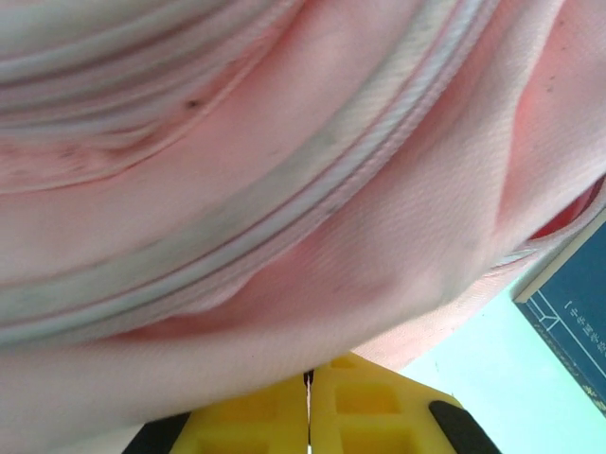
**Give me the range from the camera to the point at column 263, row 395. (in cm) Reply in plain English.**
Seen from the camera, the point at column 263, row 395 lies at a depth of 6.7 cm.

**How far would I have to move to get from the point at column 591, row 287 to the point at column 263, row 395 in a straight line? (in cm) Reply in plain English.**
The distance from the point at column 591, row 287 to the point at column 263, row 395 is 19.7 cm.

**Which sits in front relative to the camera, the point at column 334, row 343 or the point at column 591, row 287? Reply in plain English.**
Between the point at column 334, row 343 and the point at column 591, row 287, the one closer to the camera is the point at column 334, row 343.

